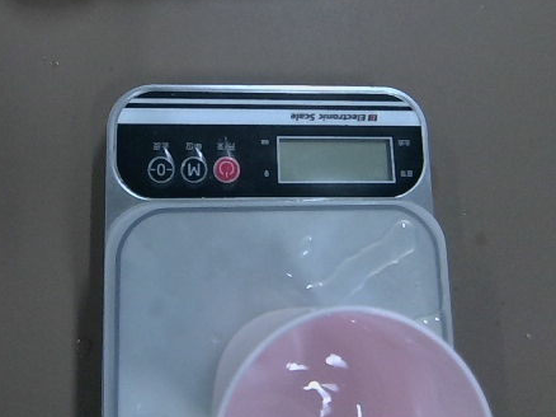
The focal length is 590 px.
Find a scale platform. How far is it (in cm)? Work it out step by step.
Pixel: (188, 293)
Edge pixels: (105, 258), (446, 258)
Apparent span = 446 - 105 = 341 px
True span ~ 14.2 cm
Distance = focal length * true span / apparent span = 590 * 14.2 / 341 = 24.6 cm
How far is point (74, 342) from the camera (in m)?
0.26
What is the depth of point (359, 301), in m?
0.24
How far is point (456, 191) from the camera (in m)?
0.29
